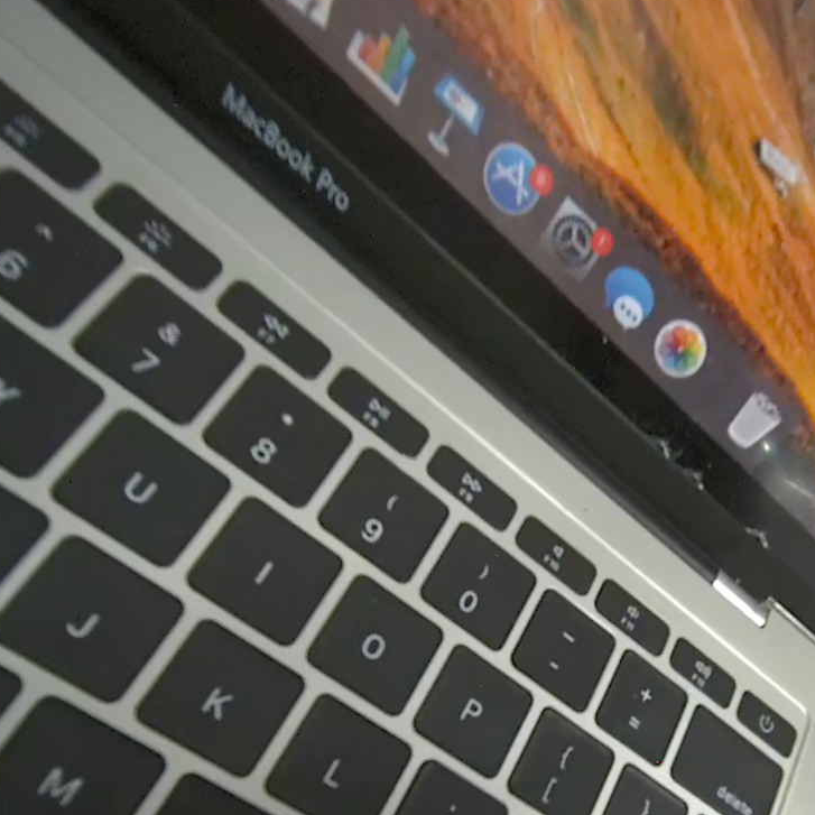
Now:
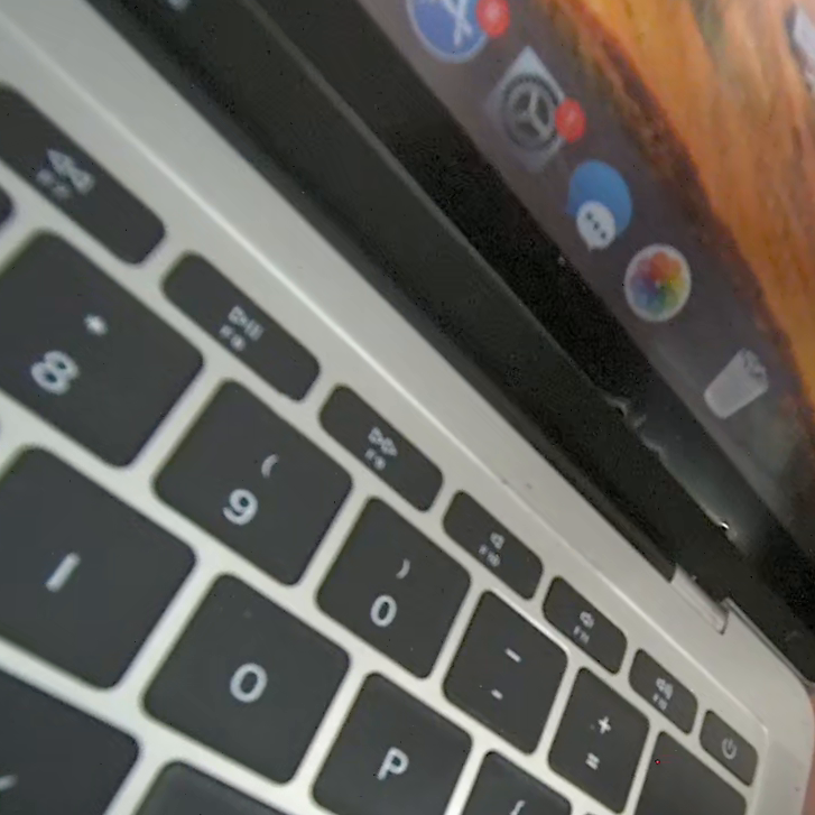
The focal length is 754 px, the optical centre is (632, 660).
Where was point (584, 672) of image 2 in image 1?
[629, 653]
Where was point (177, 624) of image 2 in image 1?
[330, 606]
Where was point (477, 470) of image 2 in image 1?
[544, 500]
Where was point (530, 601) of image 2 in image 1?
[585, 597]
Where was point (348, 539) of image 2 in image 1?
[444, 551]
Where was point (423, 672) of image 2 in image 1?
[496, 646]
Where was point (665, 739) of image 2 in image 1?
[702, 711]
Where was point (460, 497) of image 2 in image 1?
[529, 520]
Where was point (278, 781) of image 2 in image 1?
[391, 714]
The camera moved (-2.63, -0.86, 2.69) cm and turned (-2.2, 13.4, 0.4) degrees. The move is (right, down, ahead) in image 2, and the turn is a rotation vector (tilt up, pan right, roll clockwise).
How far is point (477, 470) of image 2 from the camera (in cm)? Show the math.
In image 1: (544, 500)
Lens distortion: small, but non-square pixels can throw off triangulation
Estimated depth ~ 11.3 cm
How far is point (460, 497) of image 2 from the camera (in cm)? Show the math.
In image 1: (529, 520)
Lens distortion: small, but non-square pixels can throw off triangulation
Estimated depth ~ 10.9 cm
